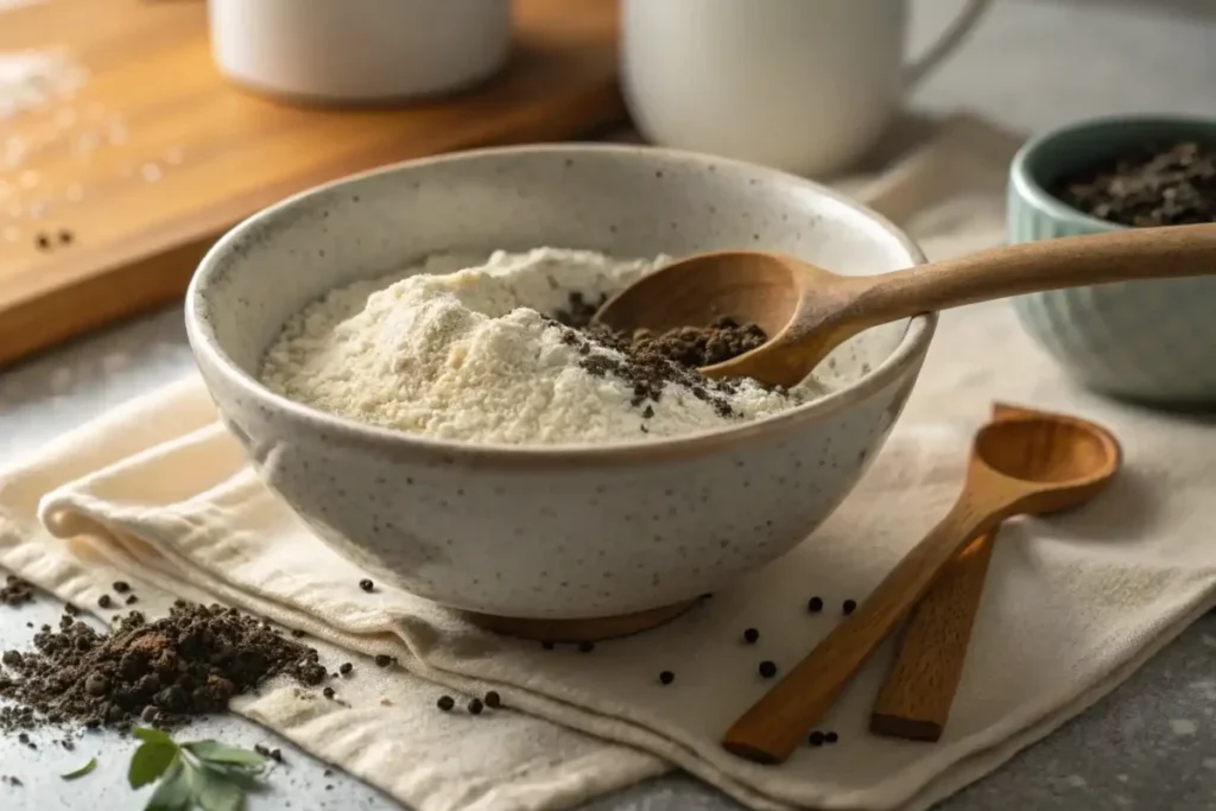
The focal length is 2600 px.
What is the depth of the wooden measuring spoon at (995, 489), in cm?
59.0
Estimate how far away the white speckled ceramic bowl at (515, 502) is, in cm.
54.2
